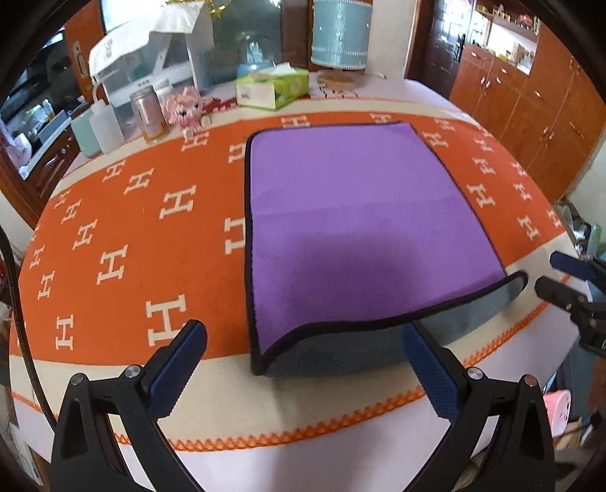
Q: Is it point (173, 298) or the pink toy seen at (184, 112) that's farther from the camera? Tell me briefly.
A: The pink toy seen at (184, 112), by depth.
Q: The tissue box seen at (273, 91) or point (455, 352): which one is farther away from the camera? Tell me briefly.
A: The tissue box seen at (273, 91), by depth.
Q: Camera-to-purple towel seen at (352, 220) range? Use a full sentence.
A: The camera is 23.4 centimeters from the purple towel seen at (352, 220).
Q: Estimate the true distance between the pink toy seen at (184, 112) and the purple towel seen at (352, 220). Tell me briefly.
A: roughly 32.9 centimeters
